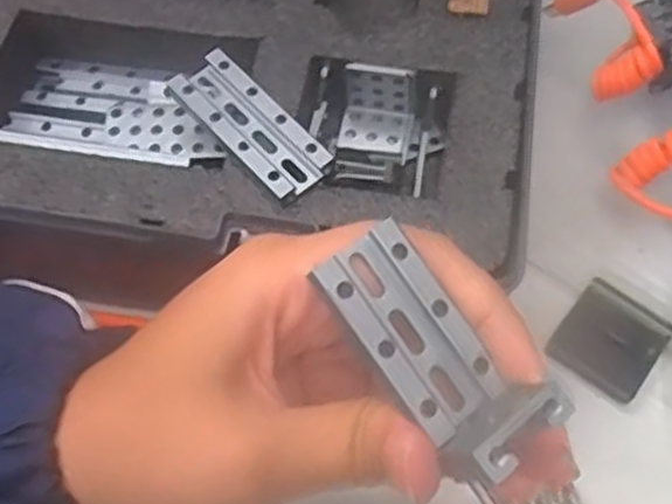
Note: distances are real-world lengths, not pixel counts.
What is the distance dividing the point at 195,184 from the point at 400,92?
8.2cm

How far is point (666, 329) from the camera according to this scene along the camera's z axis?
1.055 ft

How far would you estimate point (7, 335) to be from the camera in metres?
0.241

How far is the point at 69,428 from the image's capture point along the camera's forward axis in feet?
0.679

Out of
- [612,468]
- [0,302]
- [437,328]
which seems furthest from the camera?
[612,468]

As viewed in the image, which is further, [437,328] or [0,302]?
[0,302]

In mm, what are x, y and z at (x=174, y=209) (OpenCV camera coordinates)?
(-53, -14, 272)

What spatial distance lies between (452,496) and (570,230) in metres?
0.123

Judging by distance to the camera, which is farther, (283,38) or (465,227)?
(283,38)

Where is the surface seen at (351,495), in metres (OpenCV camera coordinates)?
(0.006, 0.085, 0.292)

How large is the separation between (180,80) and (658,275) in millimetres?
205

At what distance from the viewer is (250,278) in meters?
0.198

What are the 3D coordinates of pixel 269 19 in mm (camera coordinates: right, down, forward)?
(-25, -88, 310)

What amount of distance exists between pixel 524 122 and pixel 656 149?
0.277 ft

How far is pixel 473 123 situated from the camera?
28.4 cm

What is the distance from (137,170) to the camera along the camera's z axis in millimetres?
282

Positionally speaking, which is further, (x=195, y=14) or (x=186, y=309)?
(x=195, y=14)

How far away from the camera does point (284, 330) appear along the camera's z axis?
20.0cm

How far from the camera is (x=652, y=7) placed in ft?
1.160

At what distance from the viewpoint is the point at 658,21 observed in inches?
13.76

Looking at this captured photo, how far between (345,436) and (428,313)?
3.4 centimetres

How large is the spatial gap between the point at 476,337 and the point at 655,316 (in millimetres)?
164

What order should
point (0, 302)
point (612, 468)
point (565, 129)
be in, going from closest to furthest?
point (0, 302) → point (612, 468) → point (565, 129)
